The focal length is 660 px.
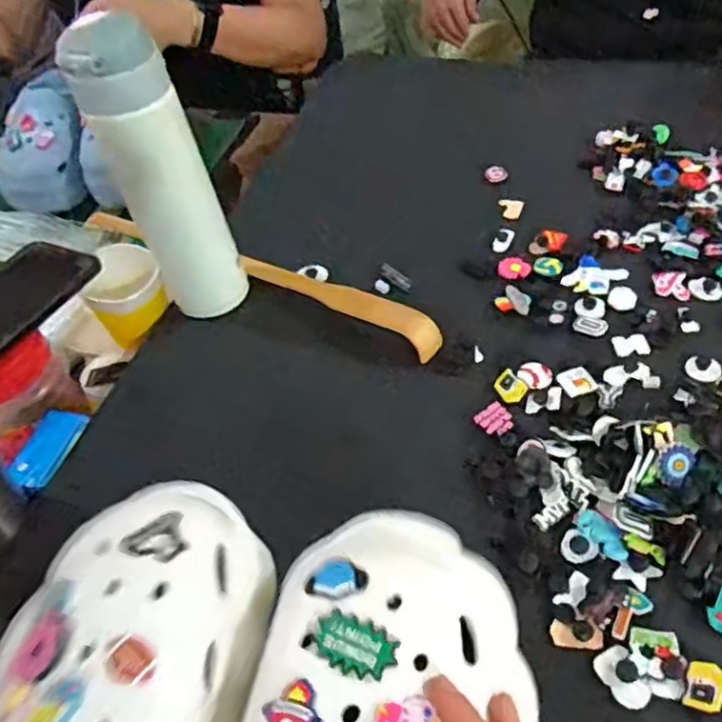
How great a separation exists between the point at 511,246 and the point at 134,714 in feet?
1.512

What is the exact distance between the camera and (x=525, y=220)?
2.034 feet

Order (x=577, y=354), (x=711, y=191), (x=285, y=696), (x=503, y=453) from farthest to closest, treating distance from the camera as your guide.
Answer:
(x=711, y=191) > (x=577, y=354) > (x=503, y=453) > (x=285, y=696)

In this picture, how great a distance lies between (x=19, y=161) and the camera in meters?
0.885

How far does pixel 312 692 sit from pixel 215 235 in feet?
1.263

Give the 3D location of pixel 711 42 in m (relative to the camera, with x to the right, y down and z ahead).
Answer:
(0.553, -0.503, 0.977)

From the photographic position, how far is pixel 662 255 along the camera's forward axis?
55.3 centimetres

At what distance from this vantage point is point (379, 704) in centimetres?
26.3

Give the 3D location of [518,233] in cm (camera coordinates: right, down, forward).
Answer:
(15.0, -11.9, 60.6)

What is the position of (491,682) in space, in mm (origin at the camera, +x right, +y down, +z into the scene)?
(57, 137, 279)

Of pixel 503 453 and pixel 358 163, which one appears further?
pixel 358 163

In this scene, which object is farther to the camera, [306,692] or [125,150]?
[125,150]

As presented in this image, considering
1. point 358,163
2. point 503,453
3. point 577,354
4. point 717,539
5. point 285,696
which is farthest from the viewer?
point 358,163

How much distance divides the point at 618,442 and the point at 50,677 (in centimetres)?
33.2

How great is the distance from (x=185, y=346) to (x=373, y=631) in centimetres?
33.5

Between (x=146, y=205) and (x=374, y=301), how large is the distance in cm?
17.9

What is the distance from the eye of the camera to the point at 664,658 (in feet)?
1.098

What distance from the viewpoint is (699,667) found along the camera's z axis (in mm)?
327

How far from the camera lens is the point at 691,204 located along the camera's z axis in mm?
586

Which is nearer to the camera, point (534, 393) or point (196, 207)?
point (534, 393)

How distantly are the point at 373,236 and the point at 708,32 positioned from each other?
614 mm

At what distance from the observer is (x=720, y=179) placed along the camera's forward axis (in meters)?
0.595

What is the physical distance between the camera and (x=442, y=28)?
0.946m
